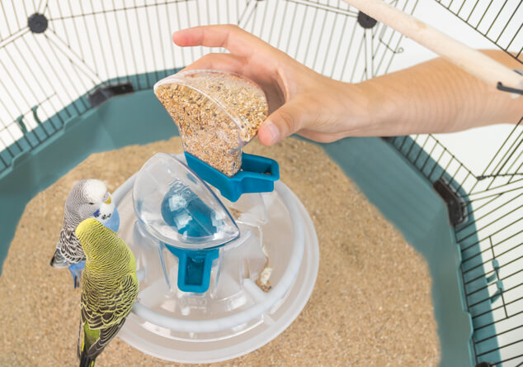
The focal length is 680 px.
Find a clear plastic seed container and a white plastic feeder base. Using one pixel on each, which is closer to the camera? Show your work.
Clear plastic seed container: at (214, 114), depth ≈ 53.6 cm
White plastic feeder base: at (233, 320), depth ≈ 62.0 cm
Comparison: 53.6 < 62.0
Closer: clear plastic seed container
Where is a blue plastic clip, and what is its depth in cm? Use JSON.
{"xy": [242, 179], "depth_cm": 57.9}
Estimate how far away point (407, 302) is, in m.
0.781
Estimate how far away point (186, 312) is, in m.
0.652
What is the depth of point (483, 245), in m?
0.812
